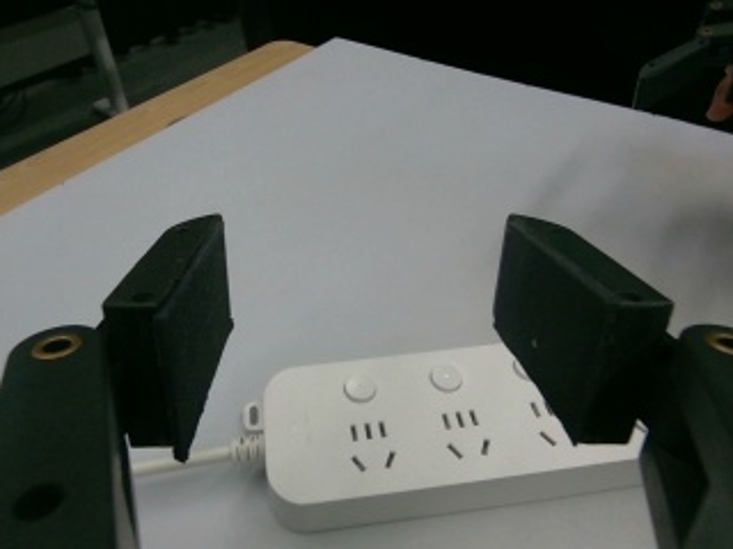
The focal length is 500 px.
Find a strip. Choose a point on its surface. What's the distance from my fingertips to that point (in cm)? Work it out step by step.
Where the fingertips would meet: pixel (352, 253), depth ≈ 10.8 cm
Strip: pixel (440, 442), depth ≈ 21.9 cm
Forward = object depth - fingertip depth = 21.9 - 10.8 = 11.1 cm
Right of the fingertips ≈ 4.4 cm
Down from the fingertips ≈ 7.9 cm
Straight-line distance = √(forward² + right² + down²) = √(11.1² + 4.4² + 7.9²) = 14.3 cm
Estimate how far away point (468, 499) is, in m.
0.22
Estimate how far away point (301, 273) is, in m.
0.34
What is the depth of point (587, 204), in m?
0.39
